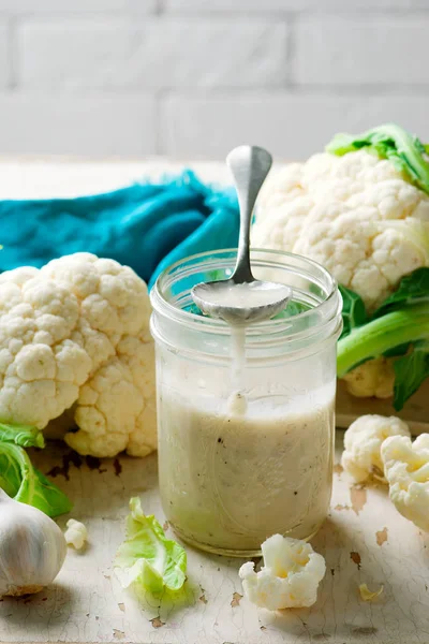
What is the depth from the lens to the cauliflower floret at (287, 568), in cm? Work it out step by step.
Opposite edges: (239, 572), (325, 572)
Real size across the line of sight ≈ 3.6 cm
Size in the image = 325 - 239 = 86 px
Focal length ≈ 1460 px
Distance from the camera = focal length * real size / size in the image = 1460 * 3.6 / 86 = 61.1 cm
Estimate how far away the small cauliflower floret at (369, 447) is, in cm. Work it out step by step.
Opposite edges: (343, 436), (410, 435)
Real size across the line of sight ≈ 3.2 cm
Size in the image = sqrt((410 - 343)^2 + (436 - 435)^2) = 67 px
Distance from the camera = focal length * real size / size in the image = 1460 * 3.2 / 67 = 69.7 cm
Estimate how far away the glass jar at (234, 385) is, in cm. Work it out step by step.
Opposite edges: (251, 251), (249, 558)
Real size across the line of sight ≈ 13.5 cm
Size in the image = sqrt((251 - 249)^2 + (558 - 251)^2) = 307 px
Distance from the camera = focal length * real size / size in the image = 1460 * 13.5 / 307 = 64.2 cm
